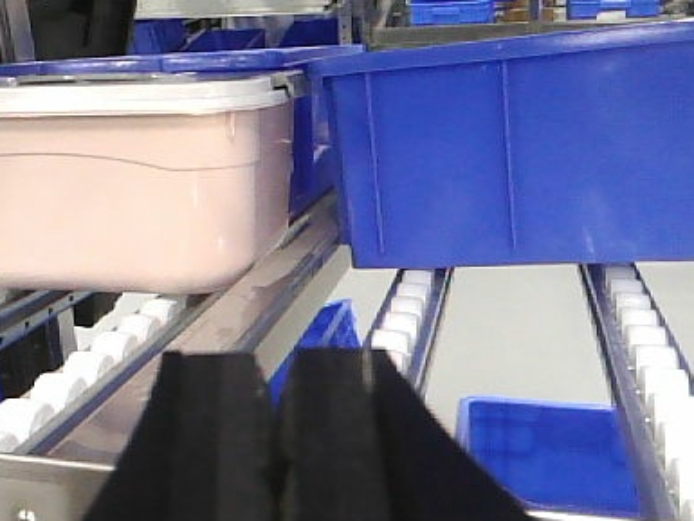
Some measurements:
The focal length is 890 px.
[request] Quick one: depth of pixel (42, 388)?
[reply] 490 millimeters.
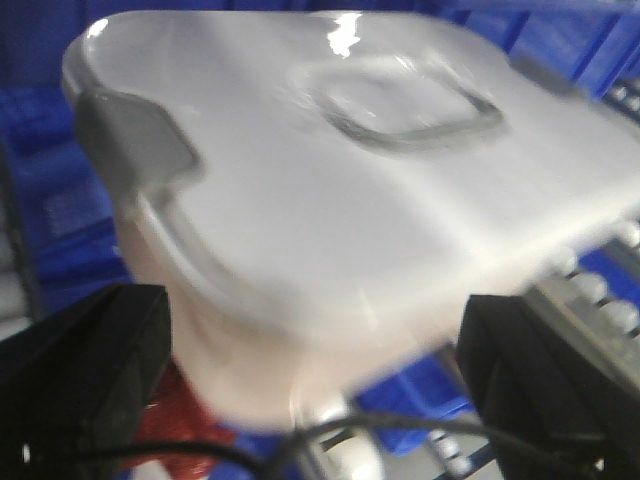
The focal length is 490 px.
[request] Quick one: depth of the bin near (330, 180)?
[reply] 189 millimeters.
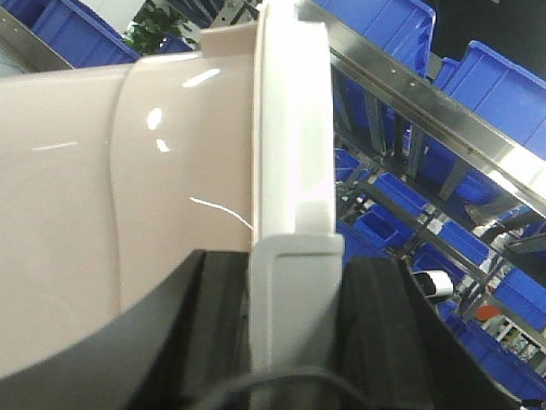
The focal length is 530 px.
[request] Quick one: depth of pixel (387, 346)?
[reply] 86 millimeters.
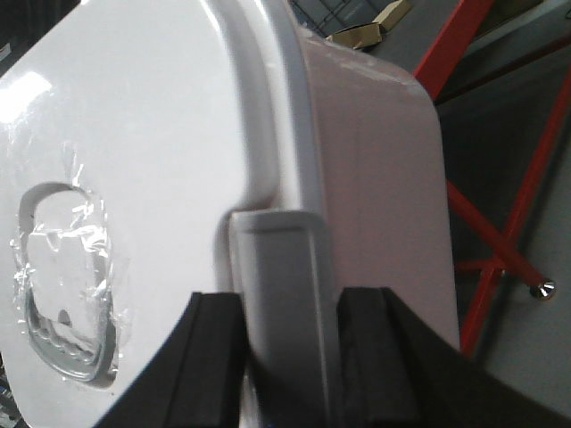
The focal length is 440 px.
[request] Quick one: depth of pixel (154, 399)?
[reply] 69 millimeters.
